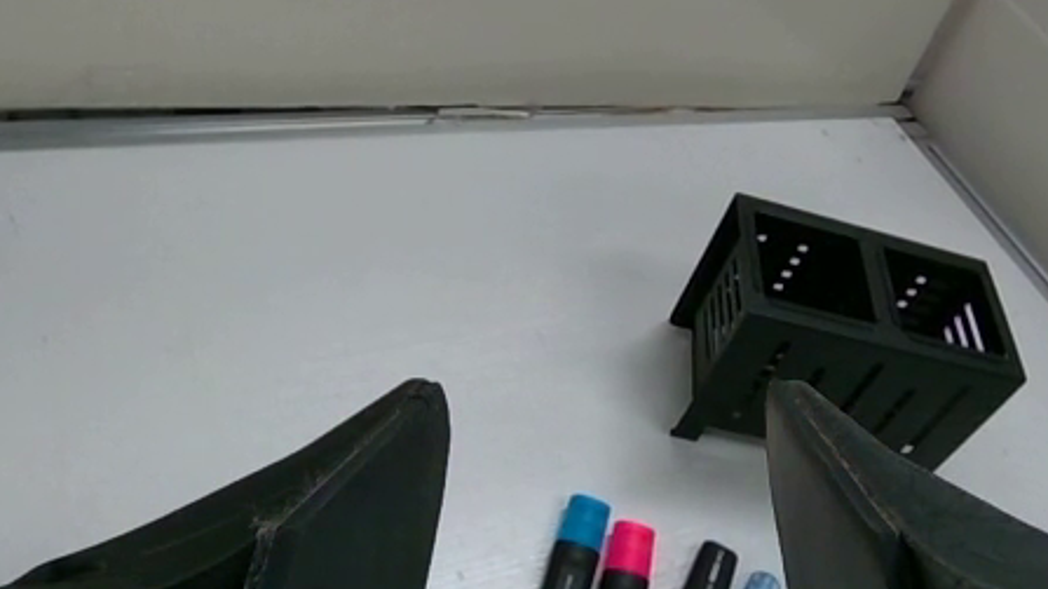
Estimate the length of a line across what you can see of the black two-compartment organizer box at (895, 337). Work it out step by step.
True span ≈ 23.1 cm
Edges: (674, 312), (1016, 351)
Apparent span = √((1016 − 674)² + (351 − 312)²) = 344 px
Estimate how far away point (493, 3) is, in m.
0.720
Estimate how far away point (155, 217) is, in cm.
59.2
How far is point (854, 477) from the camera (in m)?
0.098
